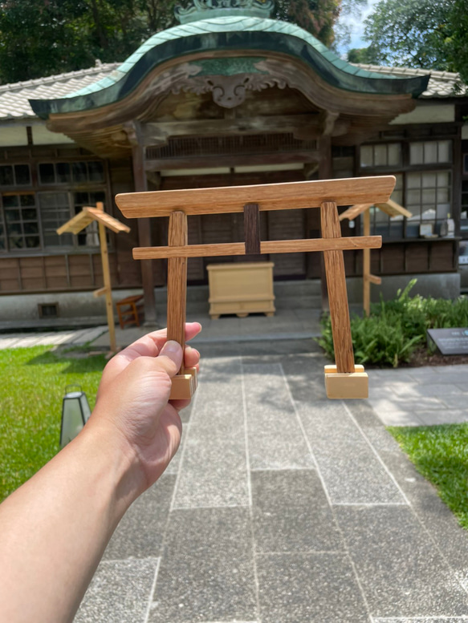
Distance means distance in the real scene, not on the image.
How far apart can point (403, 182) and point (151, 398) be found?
9893 mm

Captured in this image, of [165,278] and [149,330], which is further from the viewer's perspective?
[165,278]

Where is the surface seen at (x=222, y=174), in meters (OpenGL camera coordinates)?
(-0.26, 3.12, -10.83)

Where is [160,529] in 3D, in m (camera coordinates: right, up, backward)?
(-0.47, -1.41, -3.08)

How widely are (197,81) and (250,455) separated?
211 inches

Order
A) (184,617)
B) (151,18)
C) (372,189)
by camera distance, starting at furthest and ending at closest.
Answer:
1. (151,18)
2. (184,617)
3. (372,189)

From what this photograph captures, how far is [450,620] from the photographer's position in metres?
2.26

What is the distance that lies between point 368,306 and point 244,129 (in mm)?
3536

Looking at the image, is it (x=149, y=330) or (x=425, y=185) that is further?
(x=425, y=185)

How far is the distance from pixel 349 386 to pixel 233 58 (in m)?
6.40

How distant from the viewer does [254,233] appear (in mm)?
1568

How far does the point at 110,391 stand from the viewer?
133 cm

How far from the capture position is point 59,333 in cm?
960

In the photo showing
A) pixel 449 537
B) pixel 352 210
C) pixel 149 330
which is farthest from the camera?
pixel 149 330

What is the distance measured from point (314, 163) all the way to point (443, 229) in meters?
3.50

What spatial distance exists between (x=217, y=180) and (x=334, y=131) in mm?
3659

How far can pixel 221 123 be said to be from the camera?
7820 millimetres

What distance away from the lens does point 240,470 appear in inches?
149

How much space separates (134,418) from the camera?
4.24 ft

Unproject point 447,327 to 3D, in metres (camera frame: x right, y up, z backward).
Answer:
(3.20, -0.24, -7.14)

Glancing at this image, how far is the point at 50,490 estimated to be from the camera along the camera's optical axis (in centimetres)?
96

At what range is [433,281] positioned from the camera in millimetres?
10375

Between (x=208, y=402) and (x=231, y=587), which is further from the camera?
(x=208, y=402)
